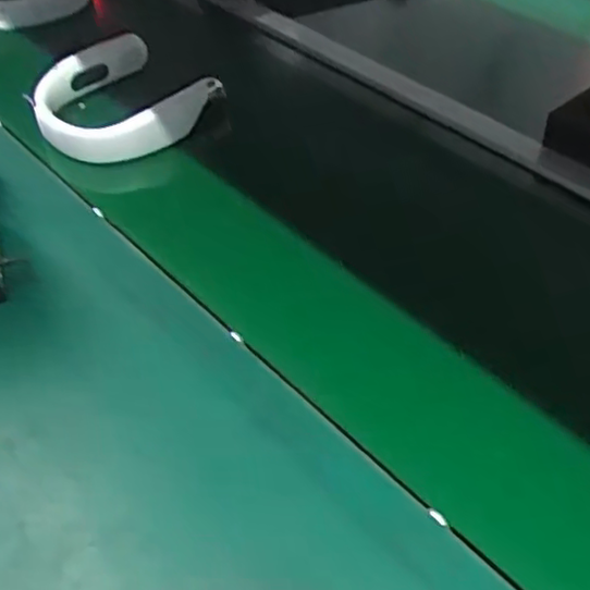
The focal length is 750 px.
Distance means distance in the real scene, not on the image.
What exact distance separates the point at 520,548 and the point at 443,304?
540mm

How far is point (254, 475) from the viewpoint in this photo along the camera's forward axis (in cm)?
59.9

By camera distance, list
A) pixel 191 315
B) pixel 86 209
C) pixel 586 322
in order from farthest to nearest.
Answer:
pixel 586 322, pixel 86 209, pixel 191 315

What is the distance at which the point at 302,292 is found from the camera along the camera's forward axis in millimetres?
758

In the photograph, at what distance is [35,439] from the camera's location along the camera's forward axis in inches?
25.10

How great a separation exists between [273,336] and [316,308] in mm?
51

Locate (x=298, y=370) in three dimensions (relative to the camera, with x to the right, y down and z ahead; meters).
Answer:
(0.004, 0.075, 0.743)

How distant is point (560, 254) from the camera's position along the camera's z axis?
107.8cm

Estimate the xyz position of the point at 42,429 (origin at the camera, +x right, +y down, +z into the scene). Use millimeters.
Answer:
(-215, 115, 643)

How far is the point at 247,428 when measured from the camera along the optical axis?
623 mm

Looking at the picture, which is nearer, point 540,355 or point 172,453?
point 172,453

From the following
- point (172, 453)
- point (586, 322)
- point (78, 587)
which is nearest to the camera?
point (78, 587)

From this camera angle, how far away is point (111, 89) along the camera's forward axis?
1.003 meters

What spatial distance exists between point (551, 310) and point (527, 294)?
4.3cm

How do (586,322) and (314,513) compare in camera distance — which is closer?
(314,513)

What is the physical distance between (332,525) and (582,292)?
684mm

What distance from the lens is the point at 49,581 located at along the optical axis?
0.546 meters

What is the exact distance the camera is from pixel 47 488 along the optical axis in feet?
1.990

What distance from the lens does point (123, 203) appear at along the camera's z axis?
0.877 metres

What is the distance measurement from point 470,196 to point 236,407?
581mm

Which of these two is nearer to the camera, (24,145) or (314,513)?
(314,513)

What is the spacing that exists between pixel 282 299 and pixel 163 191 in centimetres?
21.8

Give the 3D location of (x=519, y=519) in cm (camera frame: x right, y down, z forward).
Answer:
(21.7, 21.7, 72.3)
